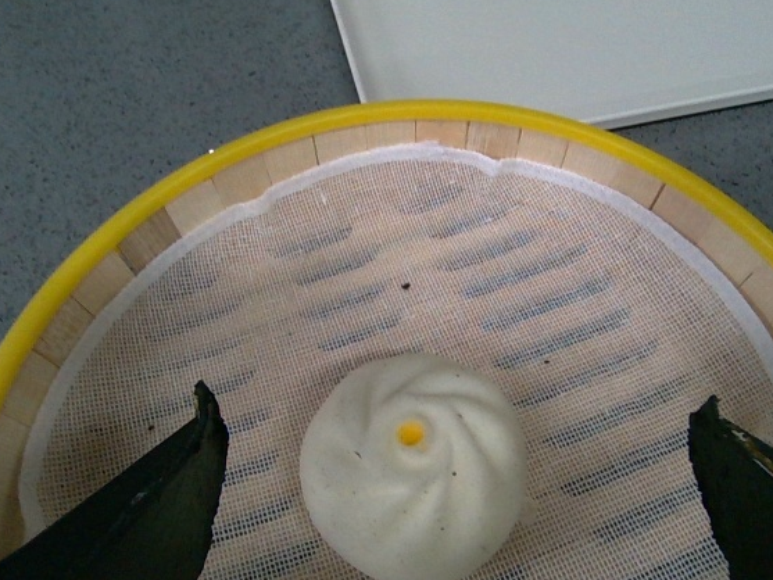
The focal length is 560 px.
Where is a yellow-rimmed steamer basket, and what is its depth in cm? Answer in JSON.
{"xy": [126, 214], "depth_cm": 15.8}
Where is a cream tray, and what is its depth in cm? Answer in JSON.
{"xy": [584, 39], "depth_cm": 30.6}
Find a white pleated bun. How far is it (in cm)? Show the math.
Position in the image: (414, 469)
Opposite edges: (347, 561), (485, 377)
Span in the image = √((485 - 347)² + (561 - 377)²) = 230 px
Physical span ≈ 5.5 cm
Distance = focal length · physical span / span in the image = 560 · 5.5 / 230 = 13.4 cm
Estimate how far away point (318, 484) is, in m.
0.131
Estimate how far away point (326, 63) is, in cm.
29.4
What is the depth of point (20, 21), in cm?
32.7
